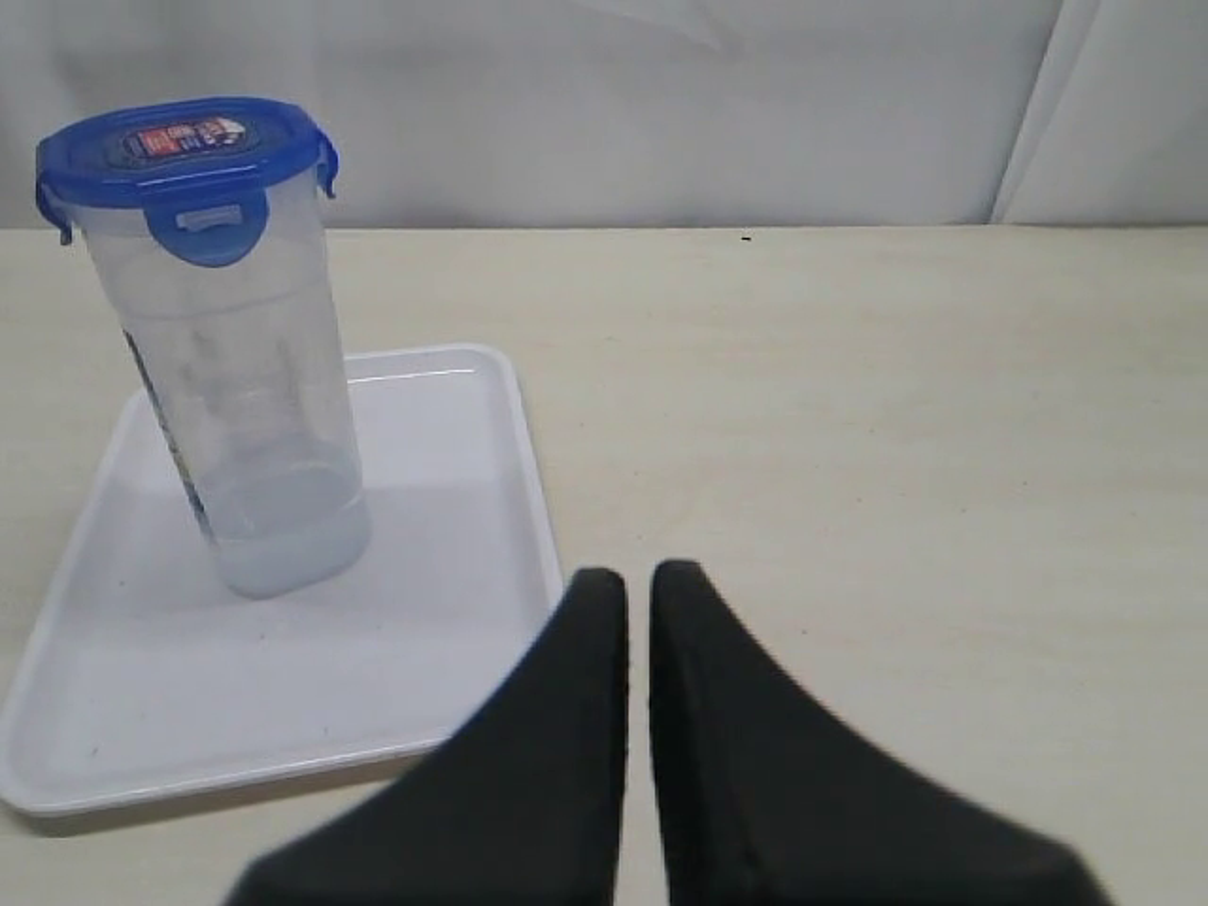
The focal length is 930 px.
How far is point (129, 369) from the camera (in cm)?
53.6
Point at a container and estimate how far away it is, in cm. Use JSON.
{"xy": [191, 197], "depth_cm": 28.6}
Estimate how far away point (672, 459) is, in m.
0.466
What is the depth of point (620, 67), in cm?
62.7
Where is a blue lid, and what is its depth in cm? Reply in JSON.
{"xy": [178, 159], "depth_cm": 29.6}
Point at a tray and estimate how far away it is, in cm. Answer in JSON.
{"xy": [161, 684], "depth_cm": 34.9}
